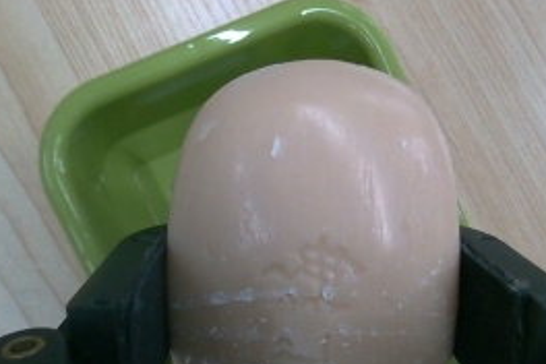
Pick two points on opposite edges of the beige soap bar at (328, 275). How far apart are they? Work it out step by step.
Actual span: about 5.4 cm
Edges: (168, 275), (456, 275)
Span in the image = 456 - 168 = 288 px
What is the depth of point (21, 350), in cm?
6.7
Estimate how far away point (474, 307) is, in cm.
8.3
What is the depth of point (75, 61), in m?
0.139
